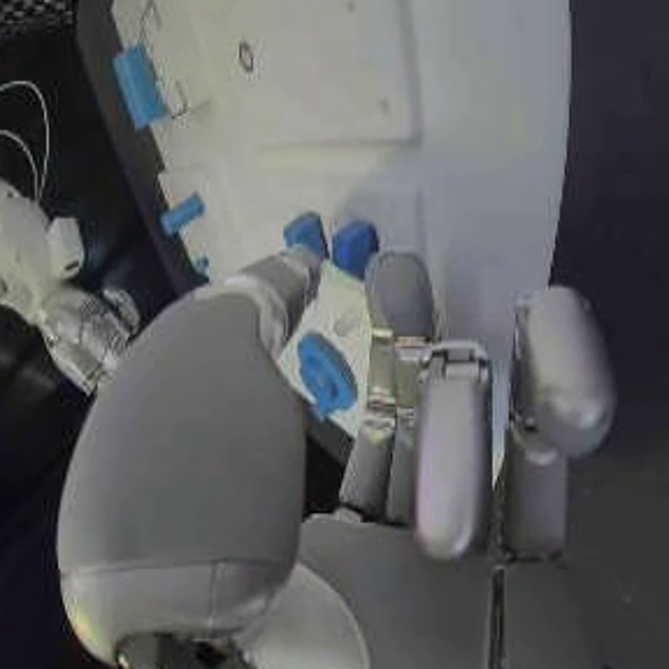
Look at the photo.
[request] How far away does point [284, 10] sit from the point where this was shot, in inches?
[reply] 4.2 inches
[request] Estimate depth: the task board at [437, 36]. Use inches.
[reply] 3.2 inches
[request] Distance of point [349, 26] from the lens, in inches?
[reply] 3.7 inches
